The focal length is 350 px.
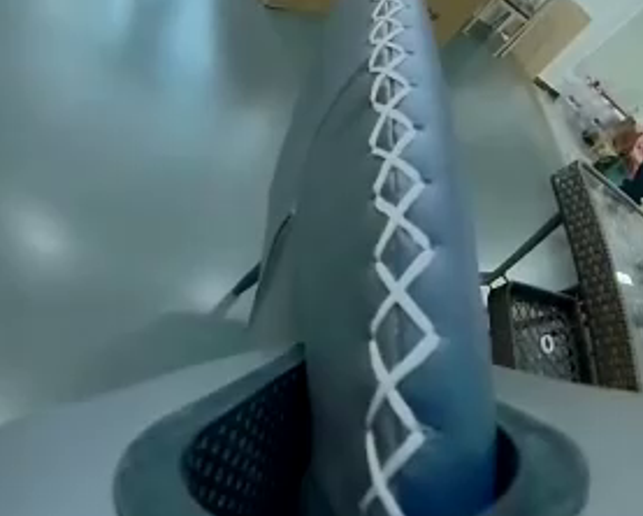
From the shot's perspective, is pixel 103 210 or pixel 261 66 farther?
pixel 261 66

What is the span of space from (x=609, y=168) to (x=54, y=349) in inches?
187.57

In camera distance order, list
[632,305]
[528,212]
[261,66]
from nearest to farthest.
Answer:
[632,305] → [261,66] → [528,212]

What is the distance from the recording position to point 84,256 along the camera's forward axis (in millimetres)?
738

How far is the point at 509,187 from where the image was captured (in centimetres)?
182.7

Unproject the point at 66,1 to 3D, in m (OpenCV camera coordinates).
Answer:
(-0.902, -0.824, 0.844)

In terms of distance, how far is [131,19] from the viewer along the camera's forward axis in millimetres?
952

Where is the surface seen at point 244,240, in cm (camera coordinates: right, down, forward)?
(-20.7, -4.4, 94.7)

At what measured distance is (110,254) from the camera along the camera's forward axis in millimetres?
770

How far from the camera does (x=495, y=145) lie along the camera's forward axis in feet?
6.270

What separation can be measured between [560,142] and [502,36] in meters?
1.211

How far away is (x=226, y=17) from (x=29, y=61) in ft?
2.475

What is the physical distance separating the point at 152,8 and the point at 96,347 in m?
1.139

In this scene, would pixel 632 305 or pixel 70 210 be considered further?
pixel 70 210

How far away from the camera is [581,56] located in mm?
2952

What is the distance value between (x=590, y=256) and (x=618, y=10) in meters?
3.999

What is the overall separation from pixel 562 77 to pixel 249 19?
3926 millimetres

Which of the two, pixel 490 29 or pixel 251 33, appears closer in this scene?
pixel 251 33

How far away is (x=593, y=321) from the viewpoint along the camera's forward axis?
500 millimetres

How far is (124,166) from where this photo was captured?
837 mm

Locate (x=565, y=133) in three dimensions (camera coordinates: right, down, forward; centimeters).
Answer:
(263.6, -122.9, 313.4)

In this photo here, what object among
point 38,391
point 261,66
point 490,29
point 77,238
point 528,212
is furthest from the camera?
point 490,29

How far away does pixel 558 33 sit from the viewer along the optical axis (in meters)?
2.672
